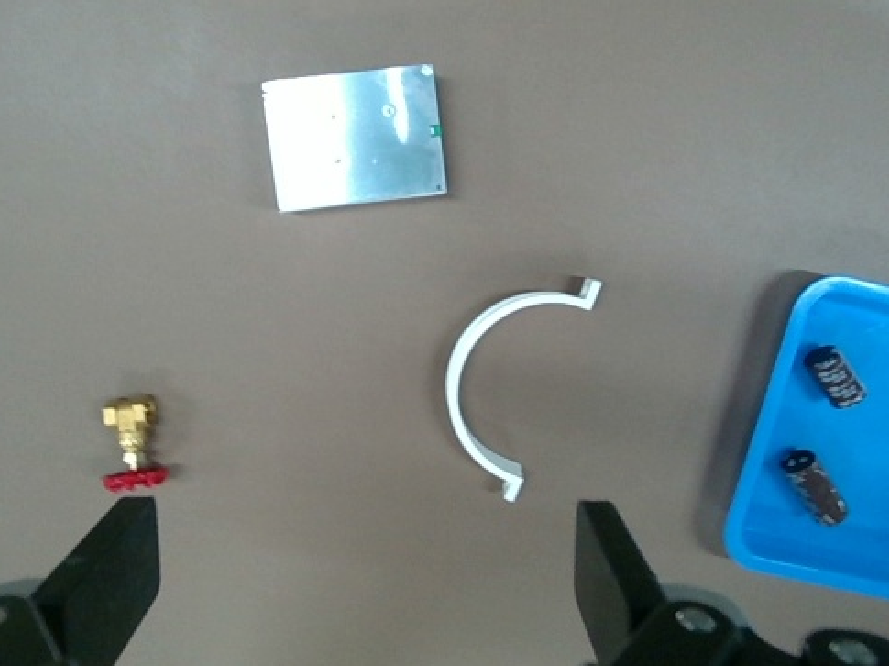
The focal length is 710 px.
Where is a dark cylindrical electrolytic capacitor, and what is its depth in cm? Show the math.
Pixel: (811, 481)
Opposite edges: (791, 450), (838, 524)
Apparent size = sqrt((838 - 791)^2 + (524 - 450)^2) = 88 px
Physical size ≈ 7.2 cm
Depth = focal length * physical size / apparent size = 710 * 7.2 / 88 = 58.1 cm
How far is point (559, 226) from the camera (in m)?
0.594
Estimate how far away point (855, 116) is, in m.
0.589
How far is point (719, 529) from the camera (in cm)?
63.2
